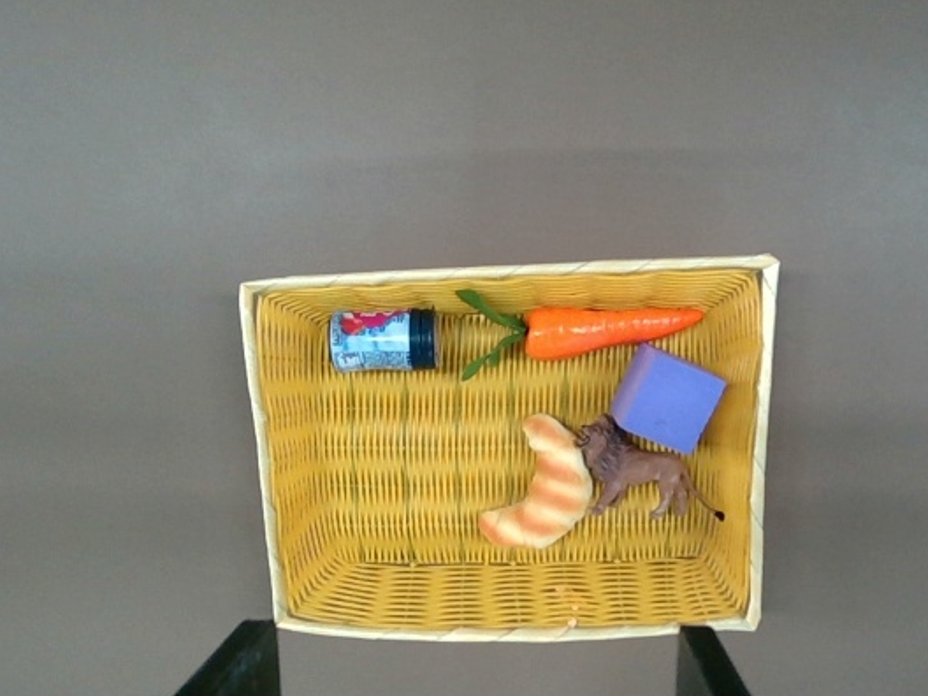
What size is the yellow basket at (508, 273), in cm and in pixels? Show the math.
True size ≈ 38.5 cm
Edge pixels: (258, 465), (764, 443)
Size in pixels = √((764 - 258)² + (465 - 443)²) = 506 px
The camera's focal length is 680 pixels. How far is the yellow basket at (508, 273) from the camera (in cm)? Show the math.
Distance from the camera = focal length × true size / size in pixels = 680 × 38.5 / 506 = 51.7 cm
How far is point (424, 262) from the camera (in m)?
0.555
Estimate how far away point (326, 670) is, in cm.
62.0
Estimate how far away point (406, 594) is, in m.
0.575
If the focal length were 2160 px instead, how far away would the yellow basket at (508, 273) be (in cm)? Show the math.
Distance from the camera = focal length × true size / size in pixels = 2160 × 38.5 / 506 = 164.3 cm
